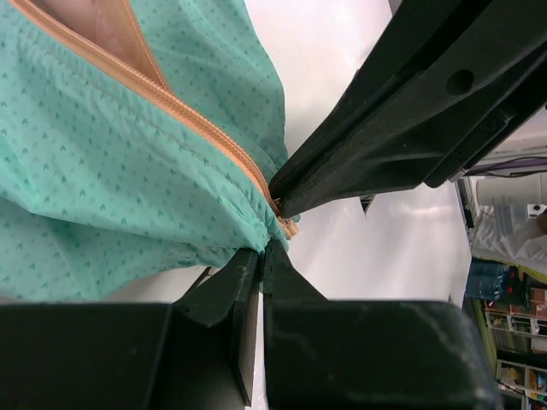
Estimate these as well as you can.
Q1. Could you estimate how far the spot at (249,231) is from the camera?
A1. 0.132 m

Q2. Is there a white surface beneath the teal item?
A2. Yes, the teal item is over a white surface.

Q3. What's the distance from my viewpoint to the point at (303,106)?
A3. 0.340 m

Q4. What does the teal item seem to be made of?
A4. It seems to be made of soft fabric.

Q5. Could you estimate how far the point at (267,13) is from the camera?
A5. 0.304 m

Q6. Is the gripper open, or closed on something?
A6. It is closed on the corner of the teal item.

Q7. Depth of the point at (468,128) from the viewer?
A7. 0.146 m

